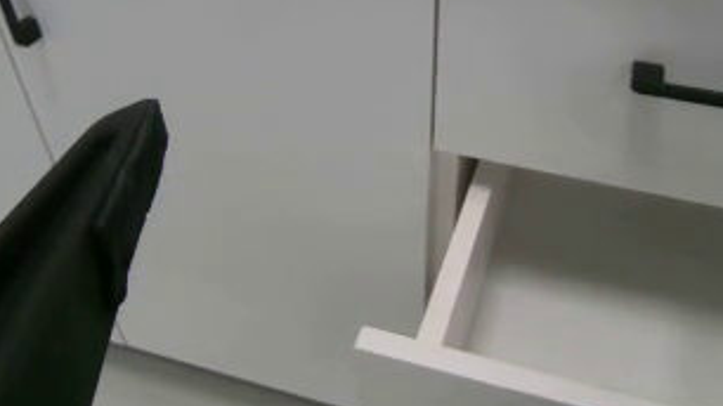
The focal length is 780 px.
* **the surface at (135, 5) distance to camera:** 23.6 inches
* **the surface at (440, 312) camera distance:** 21.3 inches
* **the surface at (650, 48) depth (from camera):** 19.0 inches
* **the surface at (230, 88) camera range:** 24.6 inches
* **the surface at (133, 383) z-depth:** 40.6 inches
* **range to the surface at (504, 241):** 29.4 inches
